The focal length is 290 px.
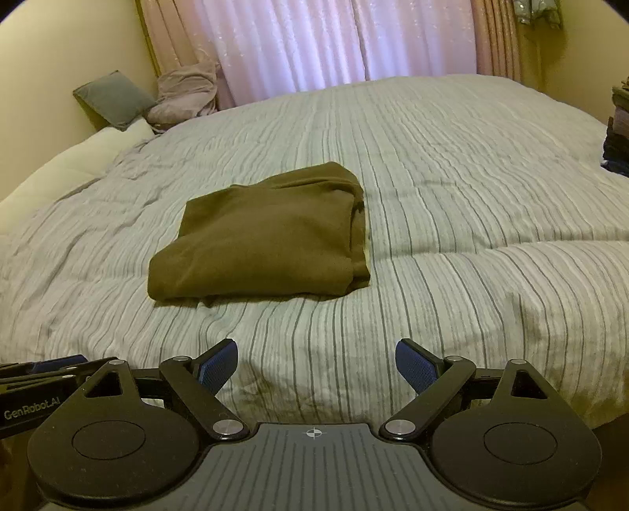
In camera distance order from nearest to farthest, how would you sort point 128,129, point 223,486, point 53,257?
1. point 223,486
2. point 53,257
3. point 128,129

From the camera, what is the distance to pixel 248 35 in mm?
1342

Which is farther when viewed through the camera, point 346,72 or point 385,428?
point 346,72

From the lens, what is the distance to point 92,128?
1128mm

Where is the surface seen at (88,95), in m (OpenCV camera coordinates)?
(-1.113, -0.893, 0.996)

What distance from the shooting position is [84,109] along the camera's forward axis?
3.473ft

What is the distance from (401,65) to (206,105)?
123.2 cm

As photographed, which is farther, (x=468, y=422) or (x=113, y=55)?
(x=113, y=55)

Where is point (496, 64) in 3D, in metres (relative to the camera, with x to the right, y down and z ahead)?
(1.259, -1.309, 1.193)

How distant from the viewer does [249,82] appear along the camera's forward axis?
1546 millimetres

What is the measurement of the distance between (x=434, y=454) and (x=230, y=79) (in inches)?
78.33

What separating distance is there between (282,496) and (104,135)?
1.563 m

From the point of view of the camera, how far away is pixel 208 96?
1448 millimetres

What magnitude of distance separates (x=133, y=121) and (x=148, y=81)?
0.533m

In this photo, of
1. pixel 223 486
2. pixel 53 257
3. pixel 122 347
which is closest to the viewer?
pixel 223 486

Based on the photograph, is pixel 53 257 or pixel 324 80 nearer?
pixel 53 257

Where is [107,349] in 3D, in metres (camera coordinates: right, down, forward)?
(-0.216, 0.092, 0.259)

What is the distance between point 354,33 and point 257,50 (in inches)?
23.93

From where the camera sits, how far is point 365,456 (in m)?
0.047

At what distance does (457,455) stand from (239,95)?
6.493 feet

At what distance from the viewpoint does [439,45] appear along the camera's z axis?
1270 mm

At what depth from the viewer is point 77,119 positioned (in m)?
1.042

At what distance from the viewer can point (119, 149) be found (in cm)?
110.3
